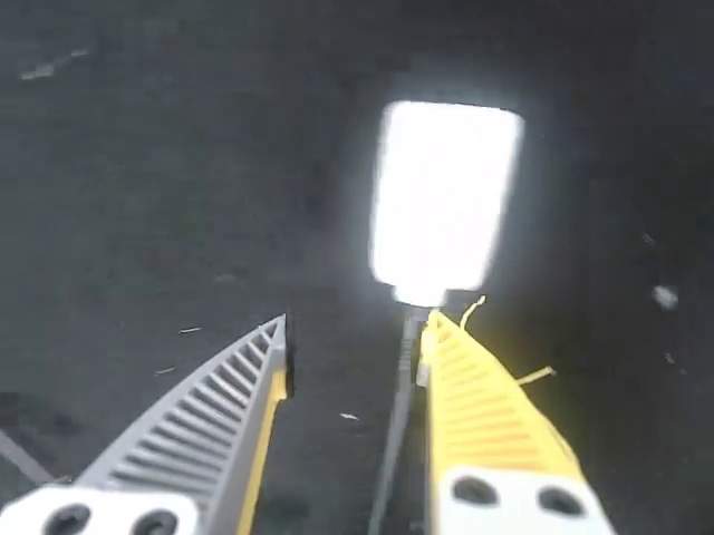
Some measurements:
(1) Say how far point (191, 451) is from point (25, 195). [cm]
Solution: Roughly 11.0 centimetres.
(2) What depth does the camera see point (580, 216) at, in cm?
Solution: Roughly 15.4 centimetres.
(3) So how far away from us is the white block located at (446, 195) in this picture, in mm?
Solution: Roughly 122 millimetres.
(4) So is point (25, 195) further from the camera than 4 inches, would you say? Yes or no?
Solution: Yes.
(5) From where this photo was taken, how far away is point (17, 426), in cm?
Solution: Roughly 16.8 centimetres.
